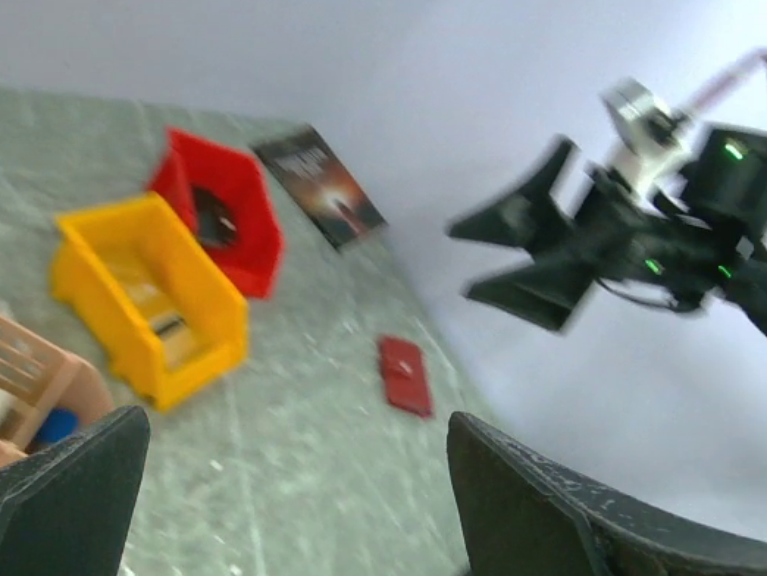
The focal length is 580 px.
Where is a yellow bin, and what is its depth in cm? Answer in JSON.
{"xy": [169, 316], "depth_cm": 57.5}
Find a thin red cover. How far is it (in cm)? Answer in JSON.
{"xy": [400, 356], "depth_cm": 77.4}
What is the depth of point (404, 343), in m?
0.794
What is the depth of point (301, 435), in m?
0.614
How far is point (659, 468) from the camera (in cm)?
76.7
